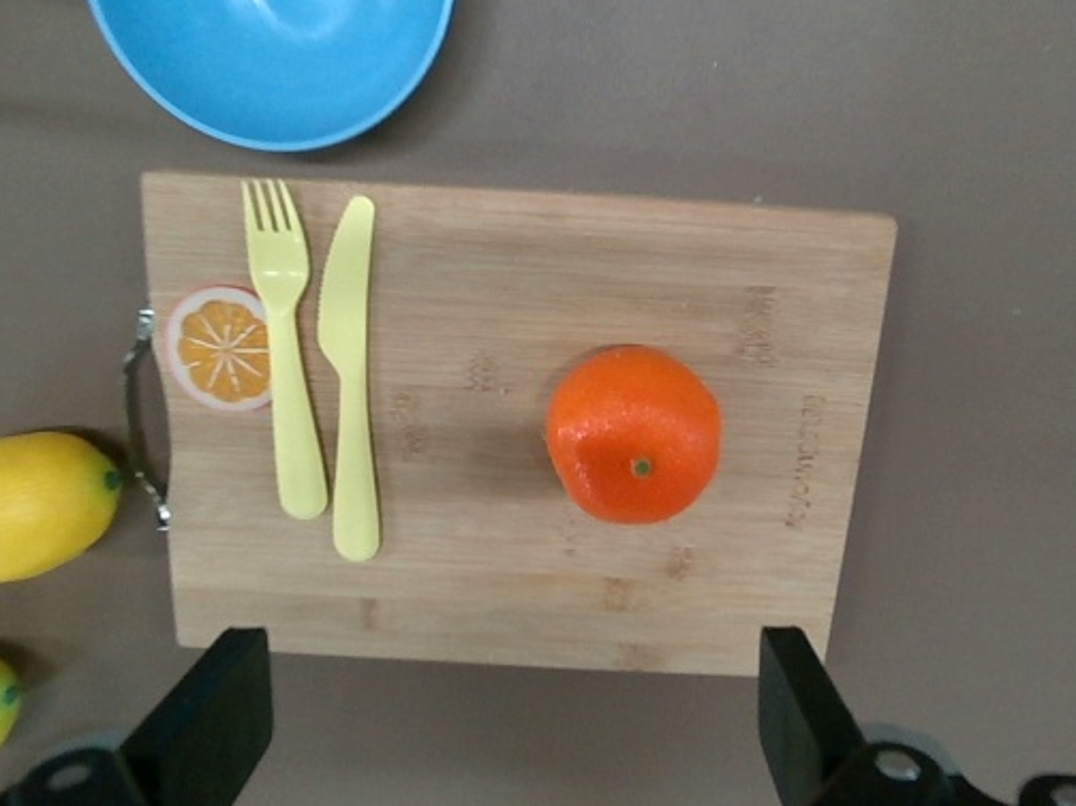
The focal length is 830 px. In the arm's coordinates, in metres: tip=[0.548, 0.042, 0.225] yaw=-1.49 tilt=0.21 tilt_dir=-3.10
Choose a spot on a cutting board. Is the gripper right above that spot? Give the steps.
Cutting board: at (499, 285)
Going straight down, the gripper lands at: (549, 328)
Gap right in the picture ≈ -0.021 m
Gap up in the picture ≈ 0.020 m
Picture right, in the arm's axes = (cos(yaw), sin(yaw)) = (cos(-1.49), sin(-1.49)) = (0.081, -0.997)
Picture up, in the arm's axes = (-sin(yaw), cos(yaw)) = (0.997, 0.081)
Move = gap right · picture right + gap up · picture up = -0.021 · (0.081, -0.997) + 0.020 · (0.997, 0.081) = (0.018, 0.023) m
Goal = tip + move = (0.548, 0.042) + (0.018, 0.023) = (0.566, 0.065) m
Distance to move = √(0.018² + 0.023²) = 0.029 m
Lined up (within 0.02 m)? 0.029 ≥ 0.02, so no
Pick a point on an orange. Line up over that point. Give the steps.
Orange: at (632, 430)
Going straight down, the gripper lands at: (549, 328)
Gap right in the picture ≈ 0.034 m
Gap up in the picture ≈ -0.027 m
Picture right, in the arm's axes = (cos(yaw), sin(yaw)) = (cos(-1.49), sin(-1.49)) = (0.081, -0.997)
Picture up, in the arm's axes = (-sin(yaw), cos(yaw)) = (0.997, 0.081)
Move = gap right · picture right + gap up · picture up = 0.034 · (0.081, -0.997) + (-0.027) · (0.997, 0.081) = (-0.024, -0.036) m
Goal = tip + move = (0.548, 0.042) + (-0.024, -0.036) = (0.524, 0.006) m
Distance to move = √((-0.024)² + (-0.036)²) = 0.043 m
Lined up before the move (within 0.02 m)? 0.043 ≥ 0.02, so no
